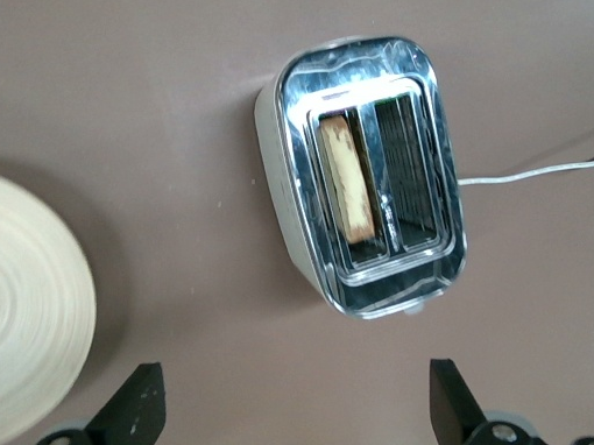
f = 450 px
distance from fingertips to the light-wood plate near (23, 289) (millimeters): 428
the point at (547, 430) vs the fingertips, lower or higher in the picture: lower
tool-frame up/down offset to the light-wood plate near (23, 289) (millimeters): down 63
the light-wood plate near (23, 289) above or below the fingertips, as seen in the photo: above
